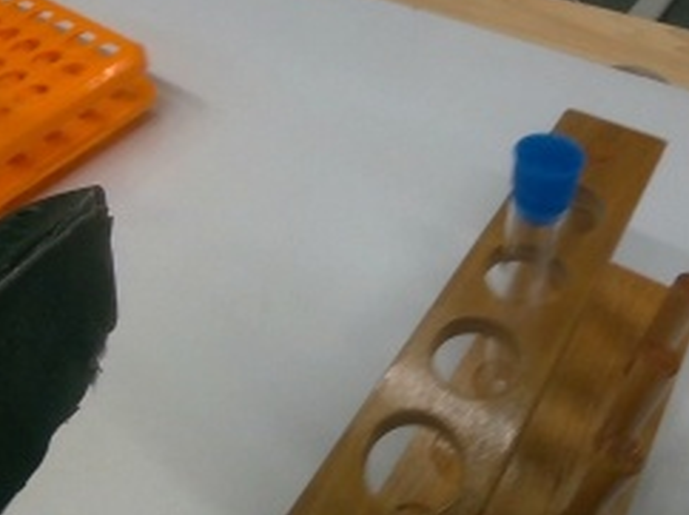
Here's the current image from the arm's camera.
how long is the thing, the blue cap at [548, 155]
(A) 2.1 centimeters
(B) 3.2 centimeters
A

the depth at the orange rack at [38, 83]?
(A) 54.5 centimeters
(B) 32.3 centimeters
B

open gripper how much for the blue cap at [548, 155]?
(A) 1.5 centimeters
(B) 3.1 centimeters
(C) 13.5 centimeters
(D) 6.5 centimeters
A

